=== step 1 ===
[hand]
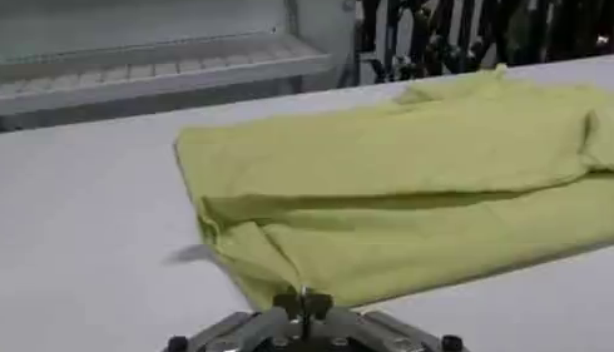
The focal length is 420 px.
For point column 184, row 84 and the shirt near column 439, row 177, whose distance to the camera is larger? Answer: point column 184, row 84
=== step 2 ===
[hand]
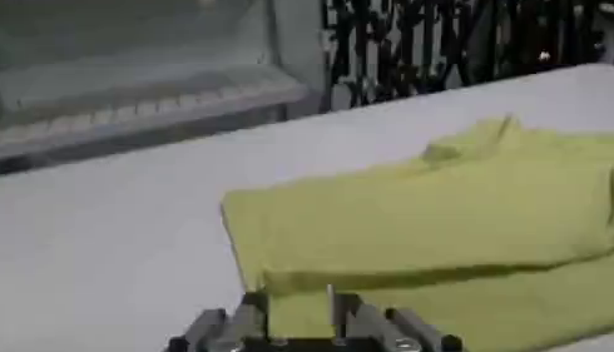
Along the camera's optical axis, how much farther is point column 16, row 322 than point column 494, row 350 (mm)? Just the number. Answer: 50
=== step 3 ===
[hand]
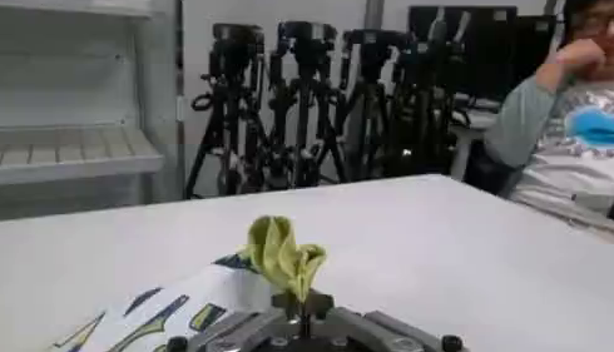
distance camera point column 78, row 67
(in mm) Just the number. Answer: 1187
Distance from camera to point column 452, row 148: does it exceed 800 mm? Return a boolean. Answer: true
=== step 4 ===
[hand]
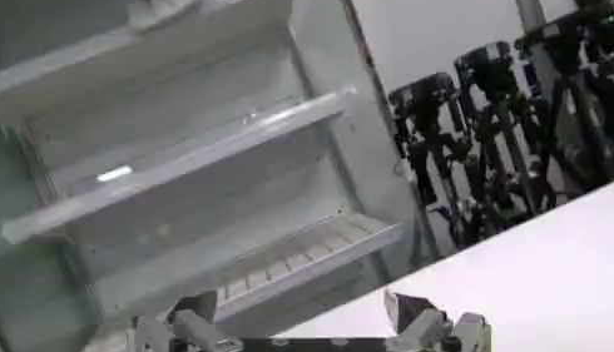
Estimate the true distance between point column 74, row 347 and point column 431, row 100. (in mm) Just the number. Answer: 1179
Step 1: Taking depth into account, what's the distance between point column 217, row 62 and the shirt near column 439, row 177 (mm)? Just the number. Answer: 816
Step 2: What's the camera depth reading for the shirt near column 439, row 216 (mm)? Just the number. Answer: 415
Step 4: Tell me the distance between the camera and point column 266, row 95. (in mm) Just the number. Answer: 1416
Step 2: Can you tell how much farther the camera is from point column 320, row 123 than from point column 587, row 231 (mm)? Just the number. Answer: 331
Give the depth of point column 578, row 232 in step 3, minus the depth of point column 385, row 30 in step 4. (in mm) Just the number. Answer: -1030
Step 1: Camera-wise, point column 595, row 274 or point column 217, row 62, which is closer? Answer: point column 595, row 274
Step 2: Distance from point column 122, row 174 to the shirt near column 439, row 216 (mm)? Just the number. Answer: 433
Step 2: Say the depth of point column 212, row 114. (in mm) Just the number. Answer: 1117
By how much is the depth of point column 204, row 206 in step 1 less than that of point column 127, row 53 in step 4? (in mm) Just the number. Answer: 744
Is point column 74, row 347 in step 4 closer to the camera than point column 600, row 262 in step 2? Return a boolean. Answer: false
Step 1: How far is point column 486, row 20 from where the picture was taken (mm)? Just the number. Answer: 1400
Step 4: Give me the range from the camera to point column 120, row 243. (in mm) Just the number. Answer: 1266
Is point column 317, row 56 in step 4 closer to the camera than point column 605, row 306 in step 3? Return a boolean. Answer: false
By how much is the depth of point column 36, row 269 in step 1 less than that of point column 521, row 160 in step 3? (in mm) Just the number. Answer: 905
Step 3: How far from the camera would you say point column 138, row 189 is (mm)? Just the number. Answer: 1333
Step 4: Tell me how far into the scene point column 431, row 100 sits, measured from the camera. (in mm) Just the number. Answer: 1190
